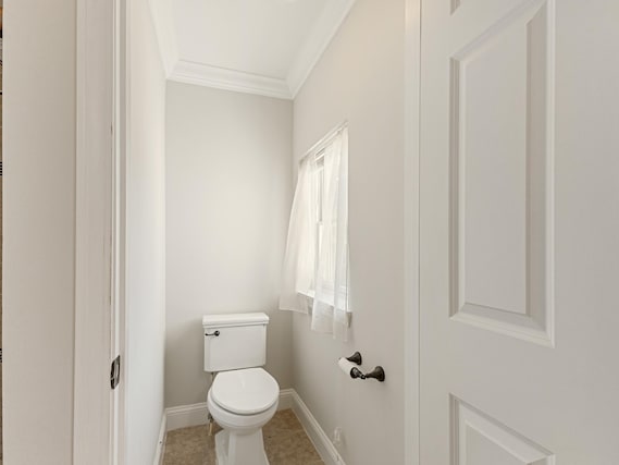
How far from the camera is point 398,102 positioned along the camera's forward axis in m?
1.15

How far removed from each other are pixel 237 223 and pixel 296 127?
2.87 ft

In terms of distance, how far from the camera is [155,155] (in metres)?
1.77

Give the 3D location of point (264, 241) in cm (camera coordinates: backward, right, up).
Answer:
(-244, -35, -7)

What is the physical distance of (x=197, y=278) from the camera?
2.25 meters

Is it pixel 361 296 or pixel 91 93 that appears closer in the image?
pixel 91 93

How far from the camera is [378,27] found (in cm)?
130

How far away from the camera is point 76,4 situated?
631 millimetres

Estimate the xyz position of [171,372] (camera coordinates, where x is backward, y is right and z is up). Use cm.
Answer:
(-218, -97, -98)

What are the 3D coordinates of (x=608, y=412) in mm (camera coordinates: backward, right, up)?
(-429, 406, -244)

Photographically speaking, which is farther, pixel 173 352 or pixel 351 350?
pixel 173 352

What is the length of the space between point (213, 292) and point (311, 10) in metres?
1.89

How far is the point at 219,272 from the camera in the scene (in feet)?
7.60

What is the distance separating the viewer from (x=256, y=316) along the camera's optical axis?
2.26 metres

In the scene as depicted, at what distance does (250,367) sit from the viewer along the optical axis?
220cm

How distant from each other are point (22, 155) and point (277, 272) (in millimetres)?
1943

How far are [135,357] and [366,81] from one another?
1475 millimetres

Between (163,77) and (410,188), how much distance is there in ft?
6.54

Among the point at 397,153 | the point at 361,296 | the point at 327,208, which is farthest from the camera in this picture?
the point at 327,208

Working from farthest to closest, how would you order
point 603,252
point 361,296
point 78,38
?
1. point 361,296
2. point 78,38
3. point 603,252

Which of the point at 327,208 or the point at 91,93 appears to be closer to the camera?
the point at 91,93

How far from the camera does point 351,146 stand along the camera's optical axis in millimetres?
1516

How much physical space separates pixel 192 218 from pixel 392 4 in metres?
1.75
